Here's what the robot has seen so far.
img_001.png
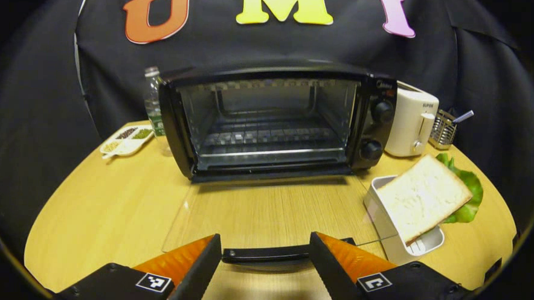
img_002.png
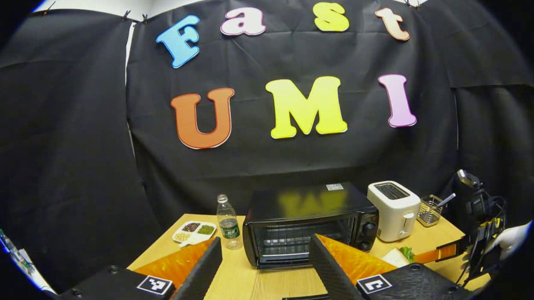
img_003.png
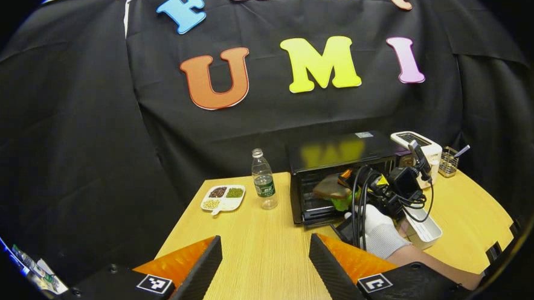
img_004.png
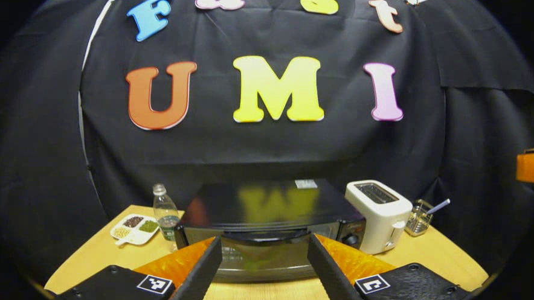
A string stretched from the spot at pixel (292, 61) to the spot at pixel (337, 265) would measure 0.729 m.
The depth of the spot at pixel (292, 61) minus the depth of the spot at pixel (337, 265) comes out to 0.567 m.
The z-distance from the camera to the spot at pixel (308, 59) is 0.660 m.
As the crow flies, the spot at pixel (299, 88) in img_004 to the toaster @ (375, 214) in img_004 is 0.546 m.
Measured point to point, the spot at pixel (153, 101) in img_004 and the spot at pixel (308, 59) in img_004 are 0.617 m apart.
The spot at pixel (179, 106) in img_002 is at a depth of 0.794 m.
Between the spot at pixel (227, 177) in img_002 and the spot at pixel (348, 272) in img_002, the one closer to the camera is the spot at pixel (348, 272) in img_002.
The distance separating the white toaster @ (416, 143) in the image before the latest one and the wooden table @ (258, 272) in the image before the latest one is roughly 0.503 m.
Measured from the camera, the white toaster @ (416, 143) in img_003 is 0.352 m away.
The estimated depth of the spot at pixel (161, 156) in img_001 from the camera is 0.398 m.
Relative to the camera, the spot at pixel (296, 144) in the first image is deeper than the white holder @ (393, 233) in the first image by 0.173 m.
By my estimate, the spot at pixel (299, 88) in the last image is 0.677 m from the camera.
